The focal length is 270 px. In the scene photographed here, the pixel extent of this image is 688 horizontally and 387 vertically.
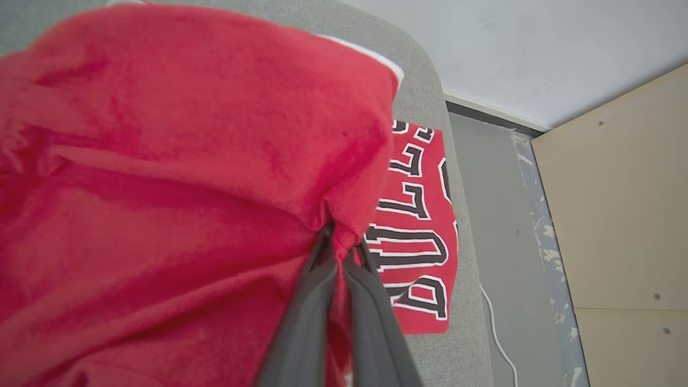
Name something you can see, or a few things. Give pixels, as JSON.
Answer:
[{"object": "red garment", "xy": [188, 135]}, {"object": "flat lettered red panel", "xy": [416, 231]}, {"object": "floor", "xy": [494, 215]}]

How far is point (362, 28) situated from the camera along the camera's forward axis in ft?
0.924
